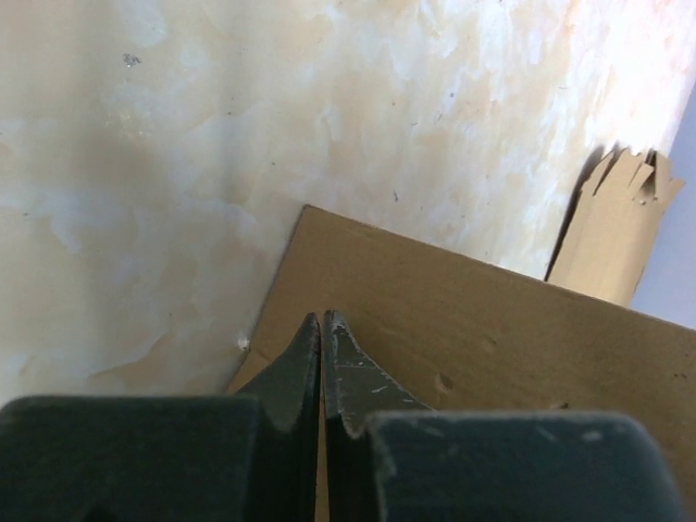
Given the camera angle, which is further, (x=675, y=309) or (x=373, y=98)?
(x=675, y=309)

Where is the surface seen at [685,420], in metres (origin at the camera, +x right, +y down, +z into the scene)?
(0.071, 0.033, 0.101)

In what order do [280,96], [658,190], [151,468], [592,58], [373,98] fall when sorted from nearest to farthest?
[151,468], [280,96], [373,98], [592,58], [658,190]

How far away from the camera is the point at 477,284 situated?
5.25 inches

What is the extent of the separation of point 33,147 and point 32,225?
2.0cm

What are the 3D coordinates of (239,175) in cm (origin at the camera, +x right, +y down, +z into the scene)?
(-3.6, -2.8, 15.5)

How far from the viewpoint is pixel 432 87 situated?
0.703ft

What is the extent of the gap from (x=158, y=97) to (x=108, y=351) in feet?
0.254

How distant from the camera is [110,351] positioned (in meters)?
0.141

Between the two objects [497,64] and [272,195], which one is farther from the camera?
[497,64]

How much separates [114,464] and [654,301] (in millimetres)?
757

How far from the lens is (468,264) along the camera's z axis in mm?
136

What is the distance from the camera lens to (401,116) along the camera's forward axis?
0.205 m

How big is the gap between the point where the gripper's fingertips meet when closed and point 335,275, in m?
0.020

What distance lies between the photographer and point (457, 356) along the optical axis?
0.433 ft

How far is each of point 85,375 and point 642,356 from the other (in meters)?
0.149

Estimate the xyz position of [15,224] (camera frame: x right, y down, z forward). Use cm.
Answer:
(-8.3, -0.9, 11.2)

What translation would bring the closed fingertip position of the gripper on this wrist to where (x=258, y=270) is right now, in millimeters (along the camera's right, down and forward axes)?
(-26, -16, 25)

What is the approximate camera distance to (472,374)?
0.129 metres

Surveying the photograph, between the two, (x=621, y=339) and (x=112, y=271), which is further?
(x=112, y=271)

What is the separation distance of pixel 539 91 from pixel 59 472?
316 mm

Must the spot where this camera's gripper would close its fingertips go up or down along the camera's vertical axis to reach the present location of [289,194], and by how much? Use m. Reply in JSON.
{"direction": "up", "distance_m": 0.044}

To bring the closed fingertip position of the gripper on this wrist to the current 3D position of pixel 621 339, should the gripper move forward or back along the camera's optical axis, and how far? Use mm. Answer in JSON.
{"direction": "back", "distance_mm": 38}

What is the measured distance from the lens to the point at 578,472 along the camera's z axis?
0.104 feet

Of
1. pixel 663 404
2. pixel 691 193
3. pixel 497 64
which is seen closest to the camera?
pixel 663 404

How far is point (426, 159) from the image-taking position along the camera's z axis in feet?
0.748

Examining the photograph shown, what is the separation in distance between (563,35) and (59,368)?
0.316 metres
